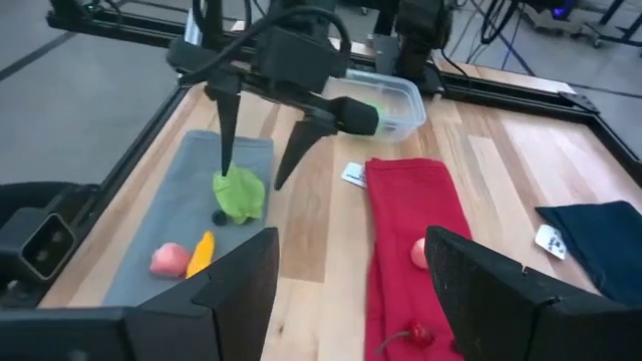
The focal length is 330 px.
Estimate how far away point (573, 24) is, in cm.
397.5
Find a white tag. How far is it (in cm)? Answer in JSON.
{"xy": [549, 241], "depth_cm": 39.8}
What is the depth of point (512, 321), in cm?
6.5
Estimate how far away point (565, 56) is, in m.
3.460
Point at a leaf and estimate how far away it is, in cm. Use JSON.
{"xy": [239, 189], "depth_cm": 33.3}
